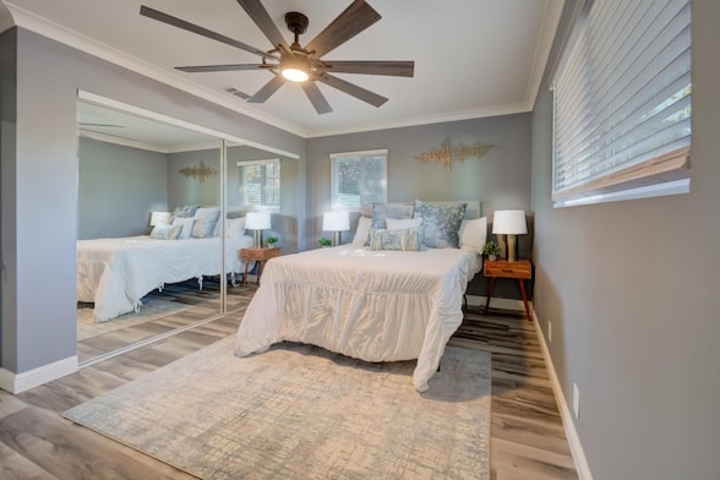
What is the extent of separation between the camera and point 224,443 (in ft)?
5.20

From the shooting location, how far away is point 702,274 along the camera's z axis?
60 centimetres

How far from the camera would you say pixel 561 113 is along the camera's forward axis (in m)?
2.02

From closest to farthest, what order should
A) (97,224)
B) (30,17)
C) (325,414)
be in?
(325,414), (30,17), (97,224)

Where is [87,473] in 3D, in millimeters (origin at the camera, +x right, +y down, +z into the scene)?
(-1217, 1045, 1440)

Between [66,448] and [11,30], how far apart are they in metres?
2.62

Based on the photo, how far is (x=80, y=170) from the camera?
2443 mm

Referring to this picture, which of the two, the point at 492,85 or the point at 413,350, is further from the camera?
the point at 492,85

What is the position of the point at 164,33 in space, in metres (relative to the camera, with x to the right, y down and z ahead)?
(-1.45, -1.55, 2.35)

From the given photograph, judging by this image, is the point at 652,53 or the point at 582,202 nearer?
the point at 652,53

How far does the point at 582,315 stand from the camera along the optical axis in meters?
1.40

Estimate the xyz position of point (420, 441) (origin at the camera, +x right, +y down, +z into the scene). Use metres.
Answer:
(0.31, 1.02, 1.56)

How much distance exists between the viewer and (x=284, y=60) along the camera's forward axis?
2.01m

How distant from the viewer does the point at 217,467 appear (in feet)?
4.73

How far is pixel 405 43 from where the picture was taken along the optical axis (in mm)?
2405

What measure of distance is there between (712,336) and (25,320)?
132 inches

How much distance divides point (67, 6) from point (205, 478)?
293 centimetres

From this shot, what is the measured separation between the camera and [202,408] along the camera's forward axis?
1.87 metres

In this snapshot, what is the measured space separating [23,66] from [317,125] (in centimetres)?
303

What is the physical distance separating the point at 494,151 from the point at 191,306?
4163mm

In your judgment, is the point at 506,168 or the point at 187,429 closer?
the point at 187,429

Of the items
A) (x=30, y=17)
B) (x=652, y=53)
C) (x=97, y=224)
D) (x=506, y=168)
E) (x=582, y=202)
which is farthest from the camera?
(x=506, y=168)

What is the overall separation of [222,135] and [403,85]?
2.11 metres
